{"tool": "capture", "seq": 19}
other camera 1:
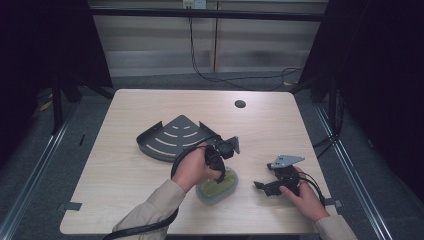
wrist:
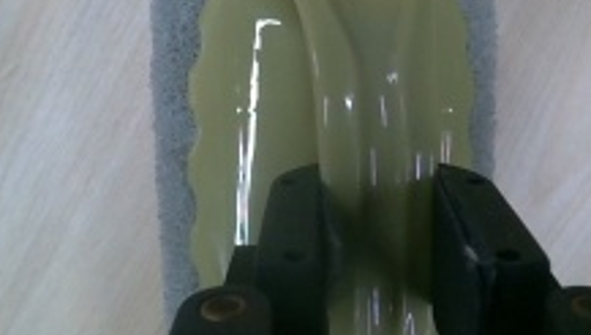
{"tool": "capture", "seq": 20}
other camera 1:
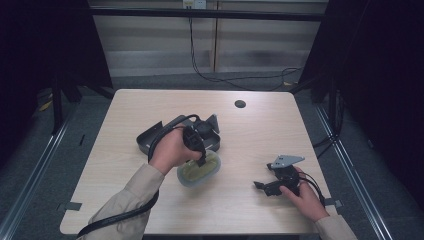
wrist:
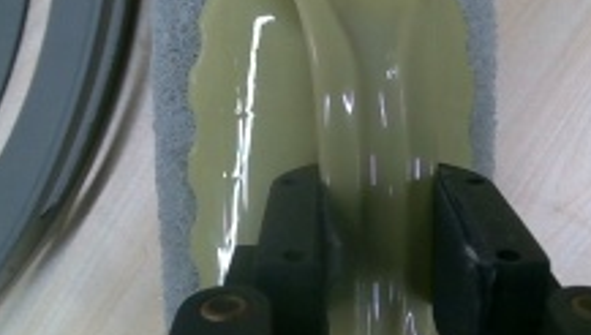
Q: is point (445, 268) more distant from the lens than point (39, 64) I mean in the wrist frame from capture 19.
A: nope
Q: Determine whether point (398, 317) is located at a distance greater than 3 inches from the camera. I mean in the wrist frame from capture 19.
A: yep
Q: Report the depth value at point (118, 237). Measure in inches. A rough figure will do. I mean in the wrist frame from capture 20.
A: The z-distance from the camera to point (118, 237) is 9 inches.
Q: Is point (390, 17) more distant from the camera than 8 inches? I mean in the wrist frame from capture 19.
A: nope
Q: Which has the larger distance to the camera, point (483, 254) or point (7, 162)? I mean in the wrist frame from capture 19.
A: When point (483, 254) and point (7, 162) are compared by camera distance, the farther is point (7, 162).
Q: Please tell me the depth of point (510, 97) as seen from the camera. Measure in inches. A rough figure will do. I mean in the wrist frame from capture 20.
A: In camera coordinates, point (510, 97) has a depth of 9 inches.
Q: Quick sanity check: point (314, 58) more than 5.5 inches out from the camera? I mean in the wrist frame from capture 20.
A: nope
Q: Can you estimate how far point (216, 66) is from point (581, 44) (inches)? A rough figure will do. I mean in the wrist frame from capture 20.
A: Point (581, 44) and point (216, 66) are 6 inches apart.
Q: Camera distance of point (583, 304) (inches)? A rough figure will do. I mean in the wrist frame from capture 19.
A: The z-distance from the camera to point (583, 304) is 3 inches.
